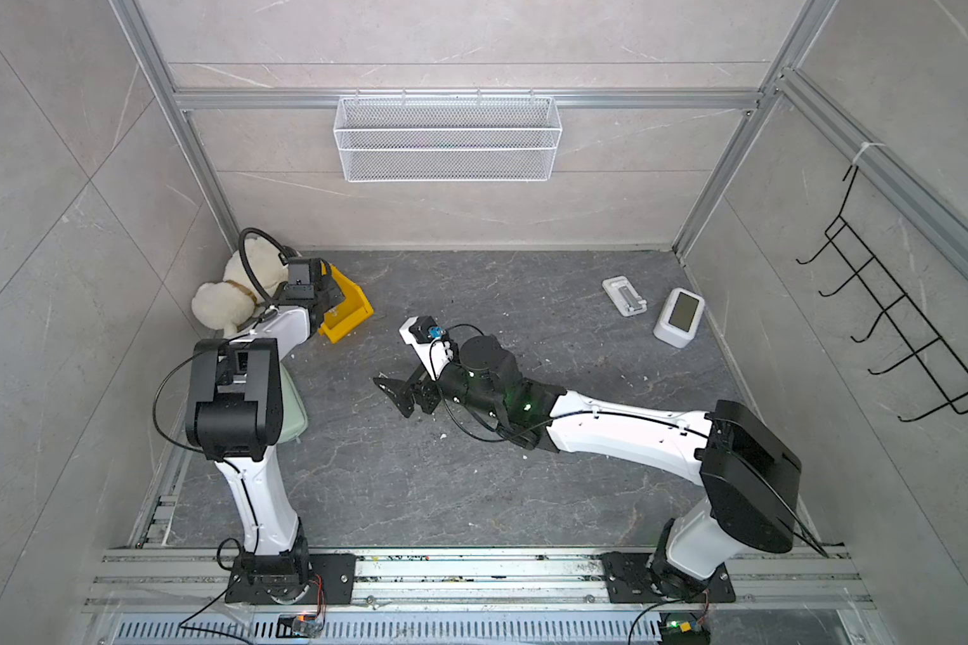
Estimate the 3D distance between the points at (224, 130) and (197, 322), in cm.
42.7
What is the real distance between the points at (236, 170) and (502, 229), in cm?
66.6
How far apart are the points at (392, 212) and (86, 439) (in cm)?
76.2
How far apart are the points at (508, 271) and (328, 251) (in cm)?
48.0
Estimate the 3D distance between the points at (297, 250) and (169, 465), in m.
0.579
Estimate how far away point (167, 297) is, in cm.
95.2
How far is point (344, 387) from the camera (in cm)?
98.1
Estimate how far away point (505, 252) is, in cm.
123.6
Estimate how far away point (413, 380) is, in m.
0.669
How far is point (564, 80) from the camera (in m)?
0.924
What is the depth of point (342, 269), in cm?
119.4
